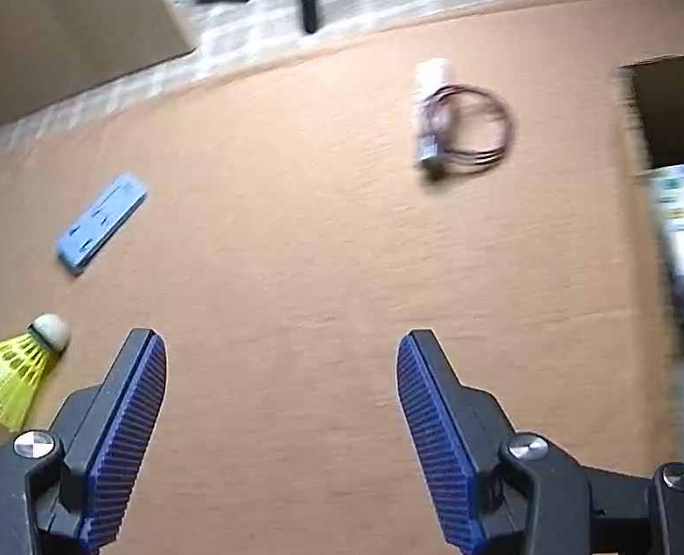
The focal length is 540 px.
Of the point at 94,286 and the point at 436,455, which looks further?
the point at 94,286

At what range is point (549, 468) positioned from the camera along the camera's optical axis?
76mm

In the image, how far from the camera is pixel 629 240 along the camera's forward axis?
0.782 ft

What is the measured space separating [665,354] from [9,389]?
13.38 inches

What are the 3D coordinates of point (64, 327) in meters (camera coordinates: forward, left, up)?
(0.320, 0.180, -0.037)

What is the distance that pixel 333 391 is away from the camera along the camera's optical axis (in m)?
0.259

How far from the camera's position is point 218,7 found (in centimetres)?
45.9

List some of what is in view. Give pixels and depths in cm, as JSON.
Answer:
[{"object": "yellow feathered shuttlecock", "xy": [8, 368], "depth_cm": 28.8}, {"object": "tan cloth-covered counter", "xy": [276, 294], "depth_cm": 29.3}]

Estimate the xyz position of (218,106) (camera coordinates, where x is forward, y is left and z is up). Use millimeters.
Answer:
(381, 92, 127)

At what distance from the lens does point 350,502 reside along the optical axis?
0.758 feet

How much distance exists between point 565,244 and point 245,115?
9.27 inches

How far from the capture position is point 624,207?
24.6cm

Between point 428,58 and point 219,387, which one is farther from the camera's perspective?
point 428,58

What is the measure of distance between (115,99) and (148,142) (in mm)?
98

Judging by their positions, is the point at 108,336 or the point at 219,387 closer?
the point at 219,387

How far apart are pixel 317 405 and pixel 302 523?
58mm

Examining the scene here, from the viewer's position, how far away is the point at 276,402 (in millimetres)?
265

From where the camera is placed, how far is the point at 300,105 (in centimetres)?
35.2
